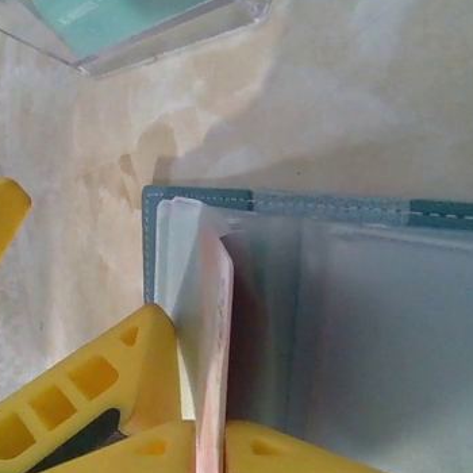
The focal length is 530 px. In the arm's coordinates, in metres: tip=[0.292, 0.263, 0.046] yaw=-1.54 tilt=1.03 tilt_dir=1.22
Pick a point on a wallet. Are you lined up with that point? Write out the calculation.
Wallet: at (447, 345)
Going straight down, the gripper lands at: (335, 405)
Error right in the picture ≈ 0.024 m
Error up in the picture ≈ 0.019 m
Picture right, in the arm's axes = (cos(yaw), sin(yaw)) = (cos(-1.54), sin(-1.54)) = (0.031, -1.000)
Picture up, in the arm's axes = (-sin(yaw), cos(yaw)) = (1.000, 0.031)
Move = error right · picture right + error up · picture up = 0.024 · (0.031, -1.000) + 0.019 · (1.000, 0.031) = (0.020, -0.023) m
Goal = tip + move = (0.292, 0.263) + (0.020, -0.023) = (0.312, 0.240) m
Distance to move = √(0.020² + (-0.023)²) = 0.030 m
Lined up (within 0.02 m)? 0.030 ≥ 0.02, so no
